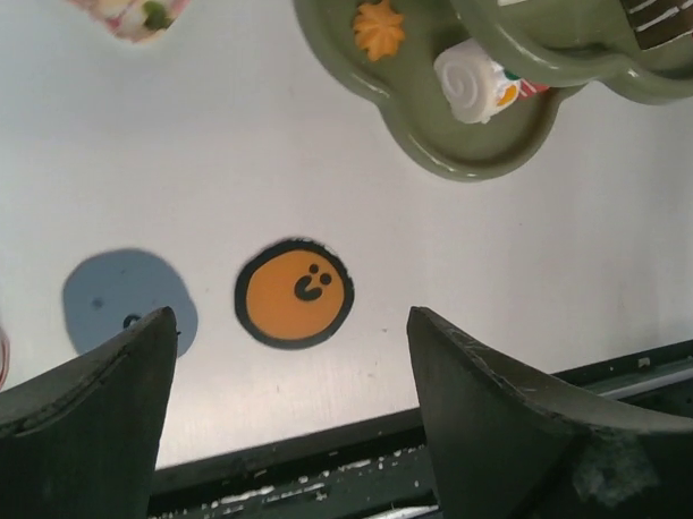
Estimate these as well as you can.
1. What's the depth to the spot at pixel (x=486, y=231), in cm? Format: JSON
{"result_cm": 42.5}
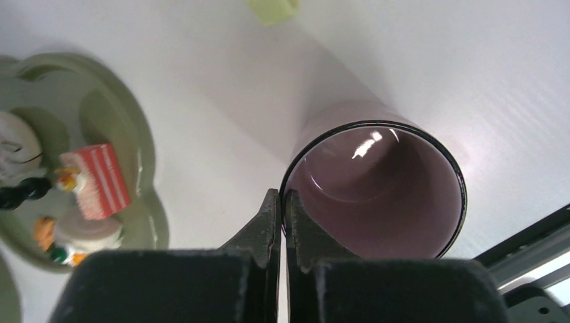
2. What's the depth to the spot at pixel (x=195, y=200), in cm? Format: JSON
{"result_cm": 27.6}
